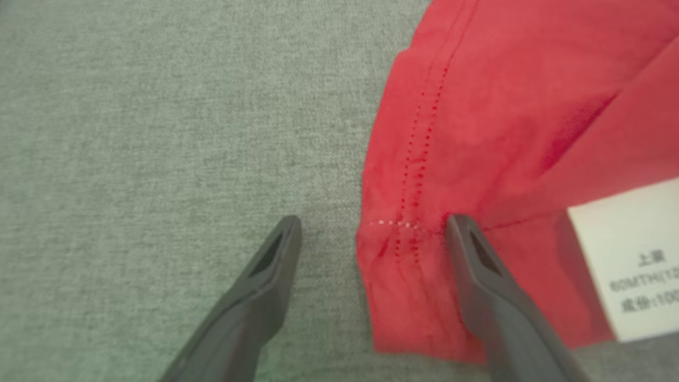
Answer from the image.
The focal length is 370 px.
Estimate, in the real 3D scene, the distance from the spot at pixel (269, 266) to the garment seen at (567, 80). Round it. About 11 centimeters
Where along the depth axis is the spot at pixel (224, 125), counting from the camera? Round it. About 12 centimeters
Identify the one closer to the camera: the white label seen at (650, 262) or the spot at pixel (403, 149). The white label seen at (650, 262)
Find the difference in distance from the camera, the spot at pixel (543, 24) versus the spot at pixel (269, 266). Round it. About 4 centimeters
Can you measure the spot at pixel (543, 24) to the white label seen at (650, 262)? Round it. About 10 centimeters
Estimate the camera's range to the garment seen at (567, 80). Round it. About 11 centimeters
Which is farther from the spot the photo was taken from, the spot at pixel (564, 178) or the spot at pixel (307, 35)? The spot at pixel (307, 35)
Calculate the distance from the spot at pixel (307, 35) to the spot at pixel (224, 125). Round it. About 5 centimeters
